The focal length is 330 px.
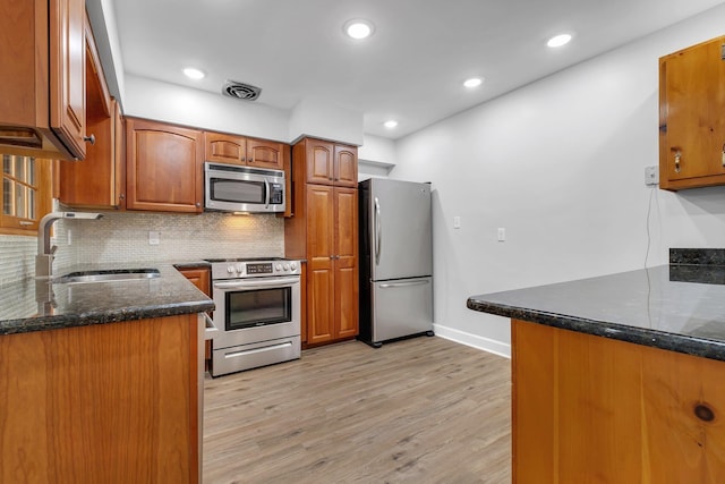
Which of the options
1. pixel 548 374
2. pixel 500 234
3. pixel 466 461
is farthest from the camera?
pixel 500 234

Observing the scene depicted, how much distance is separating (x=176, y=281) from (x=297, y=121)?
2280 mm

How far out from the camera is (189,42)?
2.31m

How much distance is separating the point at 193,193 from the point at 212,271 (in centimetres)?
77

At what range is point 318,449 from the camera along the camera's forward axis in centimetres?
176

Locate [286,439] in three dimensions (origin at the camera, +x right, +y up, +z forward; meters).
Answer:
(-0.42, -1.09, 1.85)

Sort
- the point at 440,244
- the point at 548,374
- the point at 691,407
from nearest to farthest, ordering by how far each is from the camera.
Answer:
the point at 691,407 < the point at 548,374 < the point at 440,244

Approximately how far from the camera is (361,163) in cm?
433

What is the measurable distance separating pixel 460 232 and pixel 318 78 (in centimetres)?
203

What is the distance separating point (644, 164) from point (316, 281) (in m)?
2.73

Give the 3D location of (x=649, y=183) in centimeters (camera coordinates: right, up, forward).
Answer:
(190, 39, 220)

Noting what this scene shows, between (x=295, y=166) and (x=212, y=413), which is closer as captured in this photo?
(x=212, y=413)

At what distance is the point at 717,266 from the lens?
6.07ft

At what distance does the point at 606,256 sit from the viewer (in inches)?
95.0

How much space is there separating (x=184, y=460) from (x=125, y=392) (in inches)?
10.7

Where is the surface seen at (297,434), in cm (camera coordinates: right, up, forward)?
(-37, -109, 189)

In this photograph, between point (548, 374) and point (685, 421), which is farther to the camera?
point (548, 374)

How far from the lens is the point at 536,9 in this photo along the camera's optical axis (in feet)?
6.47

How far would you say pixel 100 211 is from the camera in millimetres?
2809

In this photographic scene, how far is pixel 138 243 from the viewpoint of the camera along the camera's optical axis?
299 centimetres

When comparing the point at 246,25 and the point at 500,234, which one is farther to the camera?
the point at 500,234

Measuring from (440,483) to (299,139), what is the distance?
297 centimetres

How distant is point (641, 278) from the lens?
1359mm
